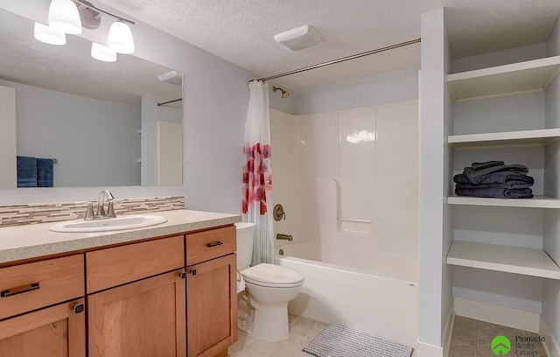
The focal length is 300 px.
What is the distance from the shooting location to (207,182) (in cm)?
246

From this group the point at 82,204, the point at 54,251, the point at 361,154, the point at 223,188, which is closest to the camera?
the point at 54,251

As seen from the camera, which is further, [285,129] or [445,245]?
[285,129]

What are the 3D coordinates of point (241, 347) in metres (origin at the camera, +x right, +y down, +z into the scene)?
(-0.26, 1.14, 2.05)

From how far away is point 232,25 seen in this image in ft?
6.72

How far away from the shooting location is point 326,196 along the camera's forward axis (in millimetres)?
3346

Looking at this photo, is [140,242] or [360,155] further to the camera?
[360,155]

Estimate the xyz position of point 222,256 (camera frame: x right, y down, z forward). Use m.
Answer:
(-0.34, 0.46, 1.80)

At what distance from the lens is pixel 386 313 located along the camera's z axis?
7.06 feet

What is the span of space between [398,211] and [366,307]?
1.05 metres

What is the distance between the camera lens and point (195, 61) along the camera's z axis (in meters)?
2.36

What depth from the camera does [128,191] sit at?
6.36ft

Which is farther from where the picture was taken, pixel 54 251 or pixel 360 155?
pixel 360 155

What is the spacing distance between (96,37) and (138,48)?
0.83 feet

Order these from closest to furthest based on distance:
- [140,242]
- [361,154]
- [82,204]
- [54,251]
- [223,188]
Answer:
[54,251], [140,242], [82,204], [223,188], [361,154]

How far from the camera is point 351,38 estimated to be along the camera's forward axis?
7.30 feet

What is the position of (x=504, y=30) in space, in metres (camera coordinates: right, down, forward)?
(1.54, -1.02, 2.09)

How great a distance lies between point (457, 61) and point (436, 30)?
3.05 ft

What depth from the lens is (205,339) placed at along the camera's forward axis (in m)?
1.69

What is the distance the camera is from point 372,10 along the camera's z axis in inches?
73.0

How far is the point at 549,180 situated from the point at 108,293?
2757 millimetres

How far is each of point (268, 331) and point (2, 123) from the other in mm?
1952

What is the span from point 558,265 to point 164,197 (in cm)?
254
